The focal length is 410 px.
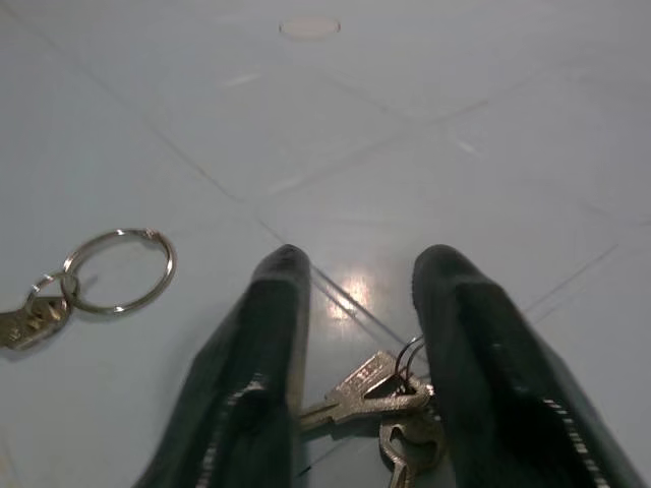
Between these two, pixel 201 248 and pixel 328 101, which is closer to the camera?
pixel 201 248

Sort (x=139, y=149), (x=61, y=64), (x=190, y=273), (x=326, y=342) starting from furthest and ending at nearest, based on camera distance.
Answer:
(x=61, y=64), (x=139, y=149), (x=190, y=273), (x=326, y=342)

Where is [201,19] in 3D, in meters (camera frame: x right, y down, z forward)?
(-0.098, -0.182, 0.336)

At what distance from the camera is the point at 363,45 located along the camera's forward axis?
29.4 centimetres

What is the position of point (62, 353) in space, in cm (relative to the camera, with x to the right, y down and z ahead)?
(-8.1, 3.5, 12.8)

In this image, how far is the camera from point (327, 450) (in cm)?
10.6

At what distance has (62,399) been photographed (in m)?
0.119

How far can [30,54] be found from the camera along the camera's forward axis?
11.59 inches

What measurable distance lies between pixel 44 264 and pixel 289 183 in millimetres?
100

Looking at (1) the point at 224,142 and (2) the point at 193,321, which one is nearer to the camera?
(2) the point at 193,321

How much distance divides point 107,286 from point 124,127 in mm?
113

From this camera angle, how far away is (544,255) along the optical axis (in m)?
0.153

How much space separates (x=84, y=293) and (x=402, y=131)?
0.161m

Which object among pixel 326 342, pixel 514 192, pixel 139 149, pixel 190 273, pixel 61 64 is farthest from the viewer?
pixel 61 64

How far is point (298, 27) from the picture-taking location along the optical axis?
32.0 centimetres

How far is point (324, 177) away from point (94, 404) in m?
0.122

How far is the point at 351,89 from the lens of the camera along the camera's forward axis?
24.7cm

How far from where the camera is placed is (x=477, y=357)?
6.6 centimetres

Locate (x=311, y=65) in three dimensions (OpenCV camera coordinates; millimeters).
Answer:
(-7, -117, 272)

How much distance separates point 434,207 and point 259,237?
0.240ft

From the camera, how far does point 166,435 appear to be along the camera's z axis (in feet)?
0.197

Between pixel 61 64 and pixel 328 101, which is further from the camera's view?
pixel 61 64

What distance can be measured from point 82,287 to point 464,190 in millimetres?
155
